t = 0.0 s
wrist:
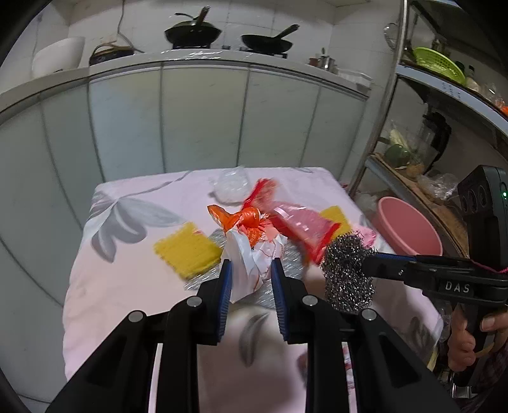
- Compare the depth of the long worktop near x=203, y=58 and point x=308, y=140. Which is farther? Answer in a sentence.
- In terms of distance to the camera, between the long worktop near x=203, y=58 and point x=308, y=140 the larger belongs to point x=308, y=140.
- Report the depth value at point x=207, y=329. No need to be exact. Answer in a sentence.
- The camera sees point x=207, y=329 at a depth of 67 mm.
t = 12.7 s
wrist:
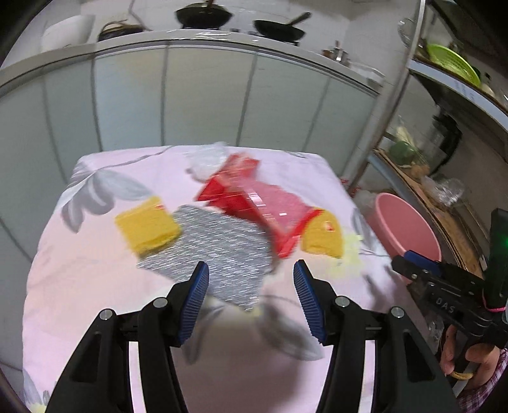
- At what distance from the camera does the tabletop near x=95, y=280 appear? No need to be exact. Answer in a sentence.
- Seen from the camera, the tabletop near x=95, y=280 lies at a depth of 153 mm.
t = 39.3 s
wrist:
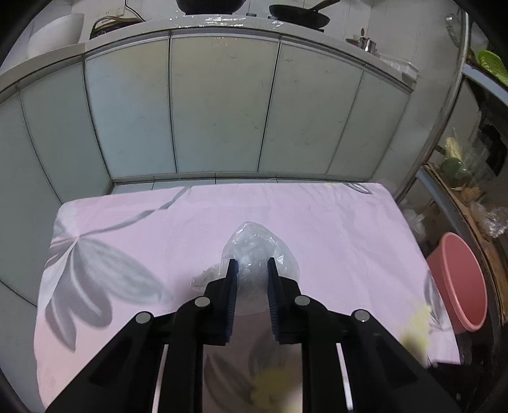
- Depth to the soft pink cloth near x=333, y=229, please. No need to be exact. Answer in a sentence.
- The distance from the camera to the soft pink cloth near x=333, y=229 comes out to 228 mm.
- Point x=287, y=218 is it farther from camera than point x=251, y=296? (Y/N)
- Y
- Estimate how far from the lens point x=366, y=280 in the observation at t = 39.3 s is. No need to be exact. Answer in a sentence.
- Point x=366, y=280 in the observation at t = 39.3 s has a depth from the camera of 190 mm.
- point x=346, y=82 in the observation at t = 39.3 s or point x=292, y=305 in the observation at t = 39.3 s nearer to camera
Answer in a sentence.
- Of point x=292, y=305 in the observation at t = 39.3 s and point x=346, y=82 in the observation at t = 39.3 s, the one nearer the lens is point x=292, y=305 in the observation at t = 39.3 s.
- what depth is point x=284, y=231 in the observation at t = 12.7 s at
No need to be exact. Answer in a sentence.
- Looking through the camera, point x=284, y=231 in the observation at t = 12.7 s is about 169 mm away.
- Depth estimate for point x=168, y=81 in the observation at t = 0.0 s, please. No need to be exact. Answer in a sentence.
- The distance between the lens and point x=168, y=81 in the observation at t = 0.0 s is 657 mm.
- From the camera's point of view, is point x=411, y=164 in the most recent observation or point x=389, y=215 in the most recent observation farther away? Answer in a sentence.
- Between point x=389, y=215 in the most recent observation and point x=411, y=164 in the most recent observation, the one lying at greater depth is point x=411, y=164 in the most recent observation.
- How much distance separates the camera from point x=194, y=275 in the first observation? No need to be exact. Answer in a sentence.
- The z-distance from the camera to point x=194, y=275 in the first observation is 212 mm.
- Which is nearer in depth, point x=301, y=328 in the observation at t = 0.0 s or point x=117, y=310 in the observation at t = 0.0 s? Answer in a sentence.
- Of point x=301, y=328 in the observation at t = 0.0 s and point x=117, y=310 in the observation at t = 0.0 s, the lower depth value goes to point x=301, y=328 in the observation at t = 0.0 s.
